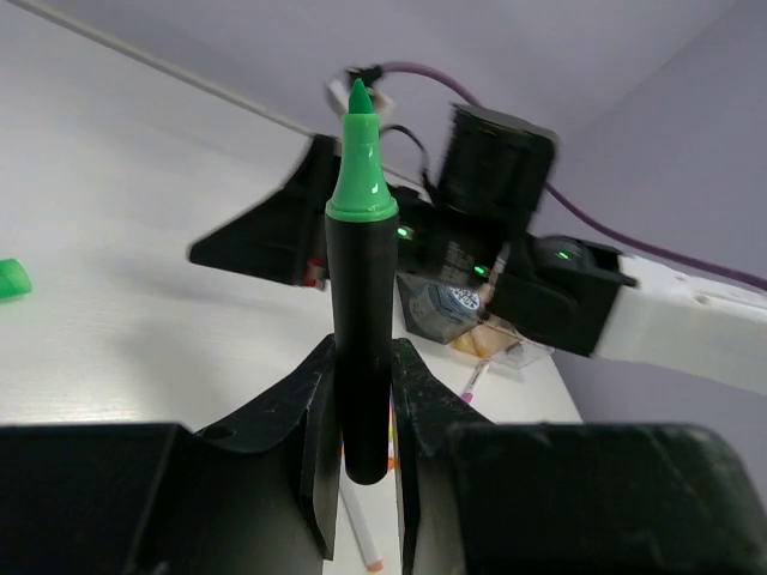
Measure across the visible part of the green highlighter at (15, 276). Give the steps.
Real size: about 2.4 cm
Endpoints: (15, 260), (15, 296)
Size in pixels = 296 - 260 = 36 px
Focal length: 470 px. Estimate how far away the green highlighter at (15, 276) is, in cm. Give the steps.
Depth = focal length * real size / size in pixels = 470 * 2.4 / 36 = 31.3 cm
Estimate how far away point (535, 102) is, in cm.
80.6
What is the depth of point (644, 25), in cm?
73.1
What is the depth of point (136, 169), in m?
0.436
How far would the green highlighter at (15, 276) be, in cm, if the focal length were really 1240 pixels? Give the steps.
Depth = focal length * real size / size in pixels = 1240 * 2.4 / 36 = 82.7 cm
